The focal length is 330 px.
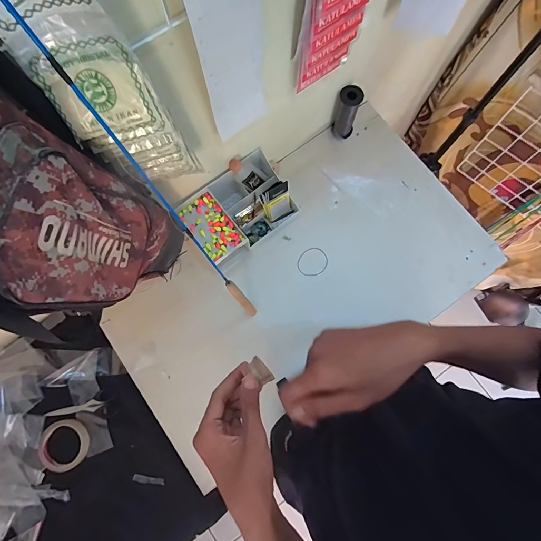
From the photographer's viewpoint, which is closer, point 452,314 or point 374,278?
point 374,278

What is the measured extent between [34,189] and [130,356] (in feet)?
1.616

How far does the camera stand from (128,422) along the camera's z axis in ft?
2.184

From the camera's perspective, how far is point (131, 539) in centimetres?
60.7

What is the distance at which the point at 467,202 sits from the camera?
3.877ft

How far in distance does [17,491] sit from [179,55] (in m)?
0.818

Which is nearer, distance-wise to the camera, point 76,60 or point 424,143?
point 76,60

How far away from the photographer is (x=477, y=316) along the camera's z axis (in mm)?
1397

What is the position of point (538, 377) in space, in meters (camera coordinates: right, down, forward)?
(0.282, 0.113, 0.350)

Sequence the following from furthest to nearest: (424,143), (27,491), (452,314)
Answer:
(452,314) > (424,143) > (27,491)

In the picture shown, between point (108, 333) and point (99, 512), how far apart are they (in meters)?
0.343

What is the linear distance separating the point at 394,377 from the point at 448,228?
0.585 m

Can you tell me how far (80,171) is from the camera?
13.23 inches

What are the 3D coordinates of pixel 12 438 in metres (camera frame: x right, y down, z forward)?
(-0.513, 0.334, 0.640)

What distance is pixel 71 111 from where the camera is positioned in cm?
33.5

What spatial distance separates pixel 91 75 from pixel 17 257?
18.5 cm

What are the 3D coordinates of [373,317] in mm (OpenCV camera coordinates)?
(231, 106, 743)

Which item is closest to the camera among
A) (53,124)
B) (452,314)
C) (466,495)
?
(466,495)

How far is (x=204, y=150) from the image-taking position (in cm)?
58.9

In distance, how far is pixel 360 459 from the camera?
1.136 ft

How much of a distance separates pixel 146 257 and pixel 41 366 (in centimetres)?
38.0

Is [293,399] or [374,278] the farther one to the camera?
[374,278]

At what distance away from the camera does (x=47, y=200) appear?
0.948 feet
